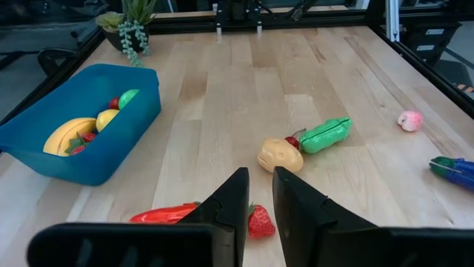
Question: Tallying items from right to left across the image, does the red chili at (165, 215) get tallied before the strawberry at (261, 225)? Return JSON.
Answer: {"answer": "no"}

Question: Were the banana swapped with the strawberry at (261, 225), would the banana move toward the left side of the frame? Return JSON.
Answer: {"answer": "no"}

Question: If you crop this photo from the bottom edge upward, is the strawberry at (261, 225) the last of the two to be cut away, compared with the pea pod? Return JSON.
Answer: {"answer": "no"}

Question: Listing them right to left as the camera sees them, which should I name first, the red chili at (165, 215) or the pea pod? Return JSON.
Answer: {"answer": "the pea pod"}

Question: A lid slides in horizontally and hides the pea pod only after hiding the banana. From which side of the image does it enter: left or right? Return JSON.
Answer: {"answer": "left"}

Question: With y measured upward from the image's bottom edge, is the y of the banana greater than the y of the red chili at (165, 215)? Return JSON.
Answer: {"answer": "yes"}

